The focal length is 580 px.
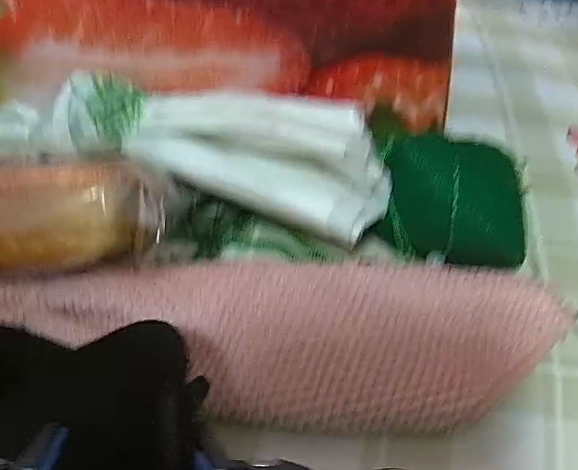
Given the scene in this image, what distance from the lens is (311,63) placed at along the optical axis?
0.238 m

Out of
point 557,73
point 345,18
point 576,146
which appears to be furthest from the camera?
point 557,73

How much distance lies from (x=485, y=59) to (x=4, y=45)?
306 mm

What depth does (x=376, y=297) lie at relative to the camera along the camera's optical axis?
20.7 cm

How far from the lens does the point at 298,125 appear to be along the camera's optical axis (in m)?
0.214

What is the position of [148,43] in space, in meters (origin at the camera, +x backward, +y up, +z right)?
(-0.236, 0.081, -0.055)

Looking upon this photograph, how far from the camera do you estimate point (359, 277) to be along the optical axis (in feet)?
0.699

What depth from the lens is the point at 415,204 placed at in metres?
0.219

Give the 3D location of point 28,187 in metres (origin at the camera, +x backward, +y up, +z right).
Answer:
(-0.185, 0.017, -0.086)

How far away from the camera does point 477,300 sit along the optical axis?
0.208 m

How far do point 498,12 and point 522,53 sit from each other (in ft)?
0.268

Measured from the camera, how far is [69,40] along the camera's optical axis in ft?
0.777

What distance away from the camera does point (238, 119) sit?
0.732 ft

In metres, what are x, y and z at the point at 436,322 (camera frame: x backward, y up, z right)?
(-0.202, -0.029, 0.052)

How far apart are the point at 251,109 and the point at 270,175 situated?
1.03 inches

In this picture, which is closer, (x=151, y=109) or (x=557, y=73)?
(x=151, y=109)

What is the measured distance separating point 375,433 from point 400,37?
0.147m

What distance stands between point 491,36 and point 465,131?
0.478 feet

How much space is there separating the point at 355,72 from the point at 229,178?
0.069 m

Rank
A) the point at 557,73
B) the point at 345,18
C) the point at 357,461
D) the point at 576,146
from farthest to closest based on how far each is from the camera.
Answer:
the point at 557,73 > the point at 576,146 > the point at 345,18 > the point at 357,461

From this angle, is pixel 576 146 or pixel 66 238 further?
pixel 576 146

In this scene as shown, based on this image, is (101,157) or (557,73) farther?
(557,73)

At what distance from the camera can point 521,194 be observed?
0.231 metres
